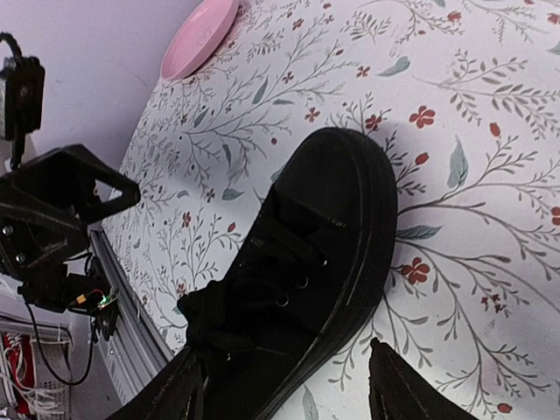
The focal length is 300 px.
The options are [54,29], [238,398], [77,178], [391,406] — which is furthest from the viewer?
[54,29]

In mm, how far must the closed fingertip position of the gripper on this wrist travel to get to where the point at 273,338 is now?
69

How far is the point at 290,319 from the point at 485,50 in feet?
0.690

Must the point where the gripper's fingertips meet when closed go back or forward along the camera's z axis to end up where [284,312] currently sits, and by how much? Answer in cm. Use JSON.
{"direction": "forward", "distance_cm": 6.5}

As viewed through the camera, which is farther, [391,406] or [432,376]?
[432,376]

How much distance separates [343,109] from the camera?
21.4 centimetres

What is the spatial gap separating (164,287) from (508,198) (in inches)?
13.01

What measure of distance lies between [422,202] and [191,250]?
228 mm

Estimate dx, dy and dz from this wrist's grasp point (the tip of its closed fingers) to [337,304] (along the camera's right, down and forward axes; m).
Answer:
(0.027, -0.004, 0.052)

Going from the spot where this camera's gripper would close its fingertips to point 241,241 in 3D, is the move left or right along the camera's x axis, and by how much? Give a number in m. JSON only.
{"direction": "left", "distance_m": 0.035}

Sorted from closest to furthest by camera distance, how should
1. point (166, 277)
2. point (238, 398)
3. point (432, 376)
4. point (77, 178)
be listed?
point (432, 376), point (238, 398), point (77, 178), point (166, 277)

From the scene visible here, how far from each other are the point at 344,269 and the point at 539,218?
107 mm

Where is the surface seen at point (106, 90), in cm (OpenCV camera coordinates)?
(-38.9, -26.2, 55.0)

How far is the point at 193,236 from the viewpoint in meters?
0.302

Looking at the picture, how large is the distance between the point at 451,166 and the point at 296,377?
5.97 inches

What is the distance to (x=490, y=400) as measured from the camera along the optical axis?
0.102 meters

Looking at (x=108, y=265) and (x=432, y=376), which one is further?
(x=108, y=265)

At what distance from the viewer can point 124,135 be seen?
0.614 metres

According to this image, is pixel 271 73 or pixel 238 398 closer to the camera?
pixel 238 398

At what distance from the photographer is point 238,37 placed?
14.47 inches

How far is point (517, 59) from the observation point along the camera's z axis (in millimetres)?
130

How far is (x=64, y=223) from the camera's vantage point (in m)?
0.134

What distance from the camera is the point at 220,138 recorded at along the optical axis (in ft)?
1.037

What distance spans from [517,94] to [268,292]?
7.41 inches

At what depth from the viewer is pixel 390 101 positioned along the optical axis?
188 mm

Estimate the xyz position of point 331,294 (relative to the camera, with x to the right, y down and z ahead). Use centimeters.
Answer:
(2.5, 4.4, 14.7)

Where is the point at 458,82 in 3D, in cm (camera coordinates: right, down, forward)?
(11.3, -8.1, 15.7)
